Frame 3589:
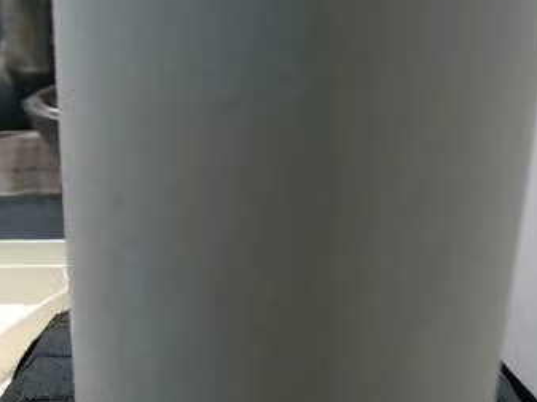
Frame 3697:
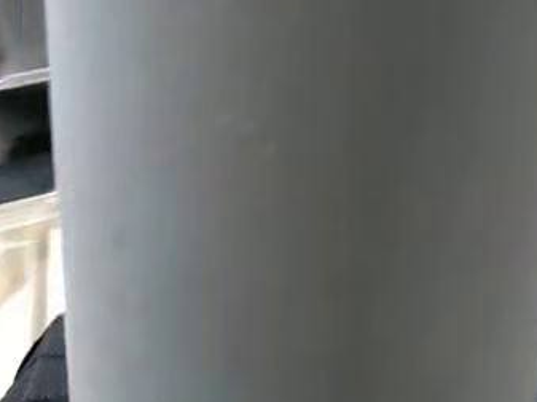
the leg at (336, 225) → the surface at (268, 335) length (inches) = 0.4
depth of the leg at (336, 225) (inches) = 1.8
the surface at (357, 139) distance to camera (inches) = 1.7
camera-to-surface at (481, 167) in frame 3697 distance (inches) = 1.8
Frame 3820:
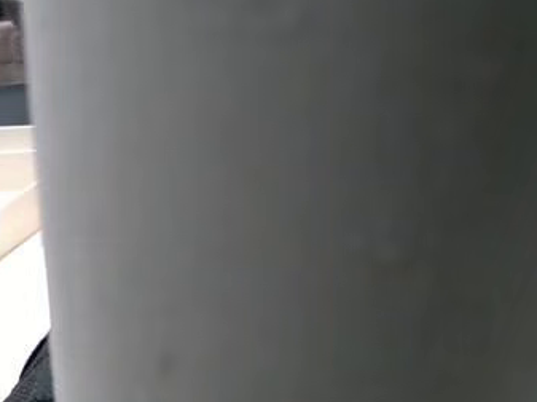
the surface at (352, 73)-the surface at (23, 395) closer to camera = surface at (352, 73)
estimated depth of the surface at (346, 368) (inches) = 1.8
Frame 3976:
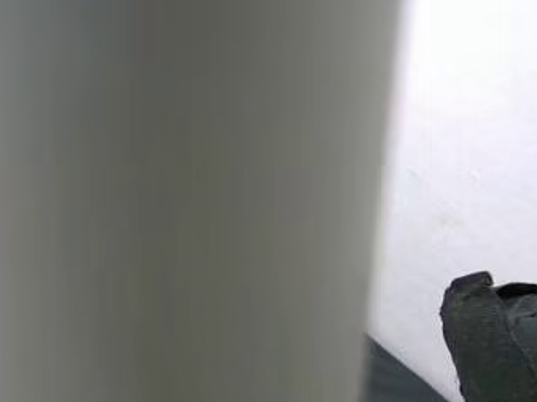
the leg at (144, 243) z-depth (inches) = 1.6
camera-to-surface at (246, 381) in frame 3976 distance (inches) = 2.0
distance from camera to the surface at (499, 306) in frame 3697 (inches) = 2.0
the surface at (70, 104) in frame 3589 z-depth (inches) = 2.2
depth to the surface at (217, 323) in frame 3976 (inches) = 1.8
